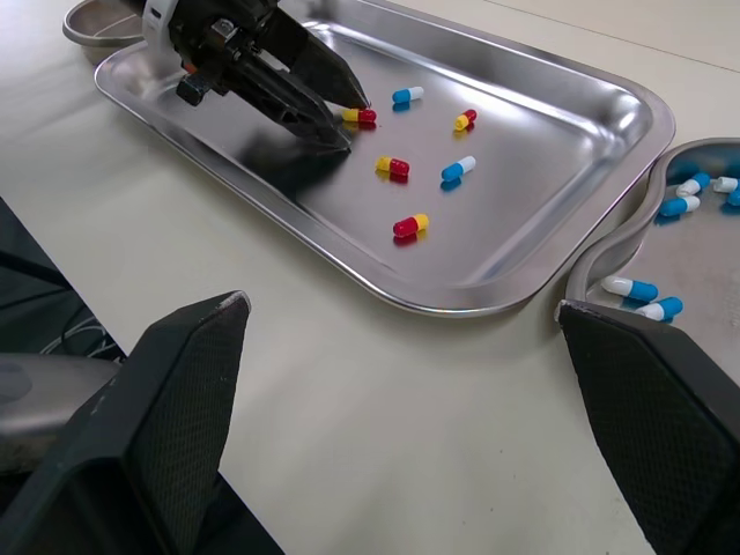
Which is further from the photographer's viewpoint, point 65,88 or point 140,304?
point 65,88

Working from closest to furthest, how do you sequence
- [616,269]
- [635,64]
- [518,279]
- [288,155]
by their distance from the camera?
[518,279], [616,269], [288,155], [635,64]

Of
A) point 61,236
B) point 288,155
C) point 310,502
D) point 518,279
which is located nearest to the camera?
point 310,502

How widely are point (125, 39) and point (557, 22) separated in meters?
0.337

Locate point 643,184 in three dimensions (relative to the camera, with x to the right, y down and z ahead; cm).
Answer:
(13.6, -4.9, 22.2)

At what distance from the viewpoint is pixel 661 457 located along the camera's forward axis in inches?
2.69

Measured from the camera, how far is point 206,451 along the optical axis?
7.5cm

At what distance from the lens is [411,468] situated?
0.501 ft

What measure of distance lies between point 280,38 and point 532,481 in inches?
10.09

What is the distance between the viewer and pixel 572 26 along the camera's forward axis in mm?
362

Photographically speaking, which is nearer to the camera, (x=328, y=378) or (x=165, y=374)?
(x=165, y=374)

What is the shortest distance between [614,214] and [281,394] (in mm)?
171

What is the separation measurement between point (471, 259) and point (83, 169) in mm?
231

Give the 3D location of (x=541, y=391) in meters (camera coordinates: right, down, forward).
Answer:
(0.064, 0.041, 0.167)

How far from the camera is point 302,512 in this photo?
145 millimetres

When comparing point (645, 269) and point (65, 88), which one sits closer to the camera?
point (645, 269)

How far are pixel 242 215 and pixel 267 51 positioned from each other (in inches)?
4.17

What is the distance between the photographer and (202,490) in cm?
7.4

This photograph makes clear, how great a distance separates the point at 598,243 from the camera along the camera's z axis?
0.594 feet

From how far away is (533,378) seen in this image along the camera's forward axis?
0.170 metres

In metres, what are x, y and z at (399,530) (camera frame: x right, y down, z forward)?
(0.009, 0.078, 0.141)

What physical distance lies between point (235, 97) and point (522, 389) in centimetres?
27.1

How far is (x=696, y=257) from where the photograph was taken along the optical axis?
8.14 inches
